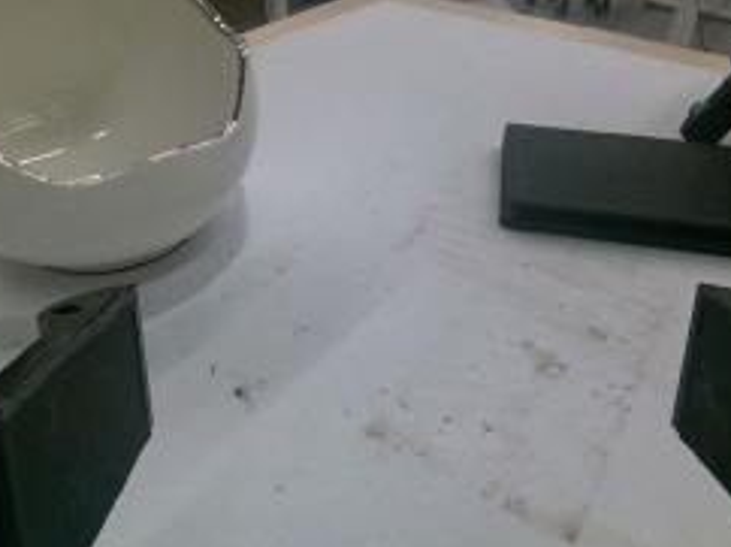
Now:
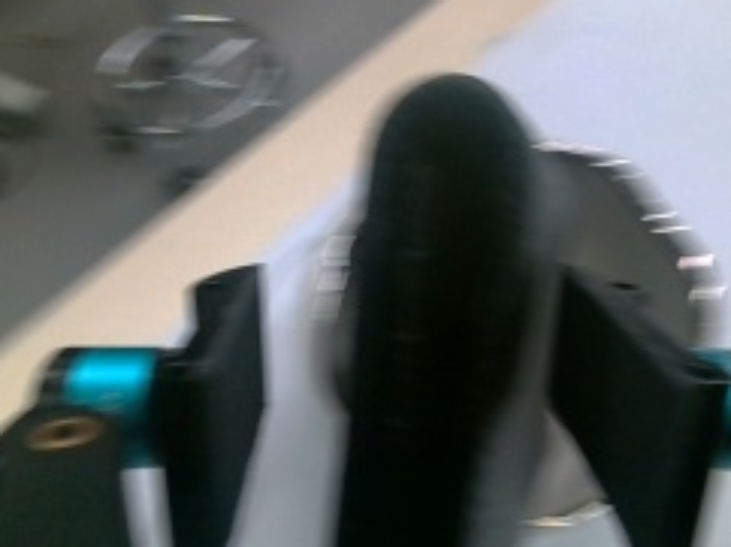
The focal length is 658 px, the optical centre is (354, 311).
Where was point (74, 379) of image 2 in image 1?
on the gripper
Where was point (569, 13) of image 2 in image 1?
[265, 56]
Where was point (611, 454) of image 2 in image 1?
on the gripper
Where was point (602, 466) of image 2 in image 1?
on the gripper
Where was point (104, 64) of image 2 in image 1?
out of view
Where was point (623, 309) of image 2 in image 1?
on the gripper
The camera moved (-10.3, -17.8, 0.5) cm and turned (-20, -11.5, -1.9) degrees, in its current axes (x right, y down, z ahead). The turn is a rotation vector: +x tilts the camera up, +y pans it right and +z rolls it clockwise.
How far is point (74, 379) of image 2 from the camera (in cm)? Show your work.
Same point in image 1: it moves with the camera, so can't triangulate
Depth ≈ 8.4 cm
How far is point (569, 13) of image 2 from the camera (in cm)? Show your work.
Same point in image 1: (265, 56)
Lens distortion: small
With the camera's turn undone = (265, 56) rotated by (20, 11.5, 1.9) degrees = (409, -263)
Shift in y = -263 − 13 = -276 px
Pixels from centre = -263 − 311 = -574 px
Depth = (focal length × move down − pixels from centre × move ahead) / shift = (658 × (-17.8) − (-574) × 0.5) / (-276) = (-11712.4 − (-287)) / (-276) = -11425.4 / (-276) = 41.4 cm
